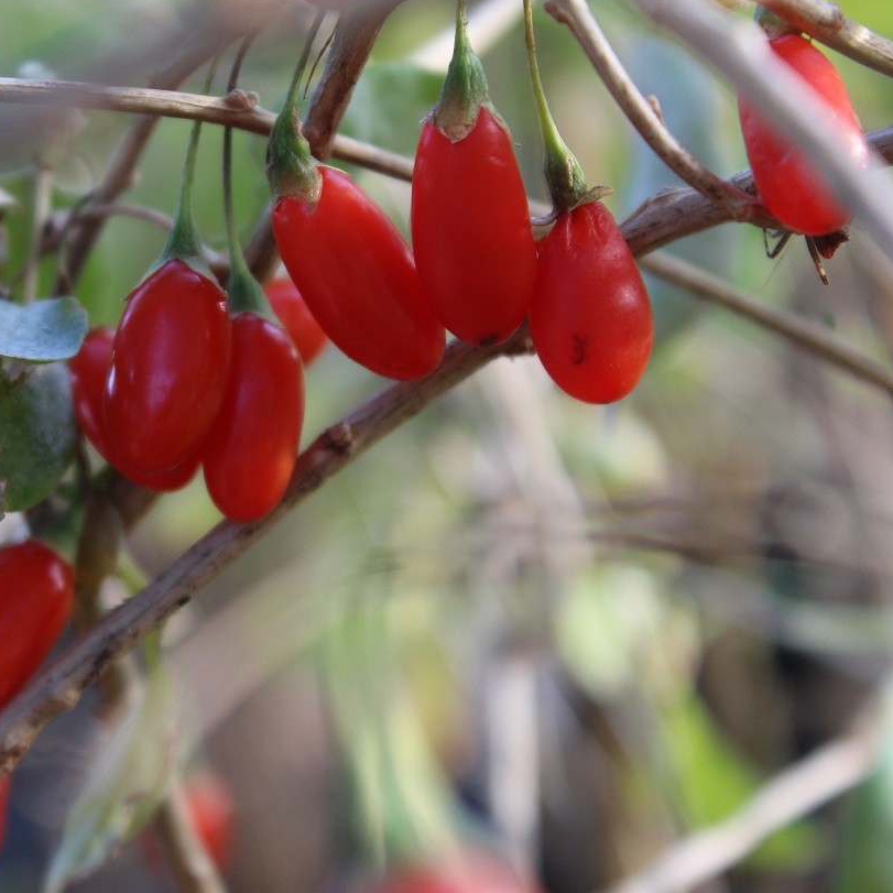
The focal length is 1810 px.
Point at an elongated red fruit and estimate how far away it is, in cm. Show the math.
Pixel: (474, 230)
Opposite edges: (479, 110), (488, 345)
Size in the image = sqrt((488 - 479)^2 + (345 - 110)^2) = 235 px
True size ≈ 1.6 cm
Distance from the camera = focal length * true size / size in the image = 1810 * 1.6 / 235 = 12.3 cm
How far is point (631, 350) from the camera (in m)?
0.13
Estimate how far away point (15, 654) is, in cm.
14.1
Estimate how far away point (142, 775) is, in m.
0.17
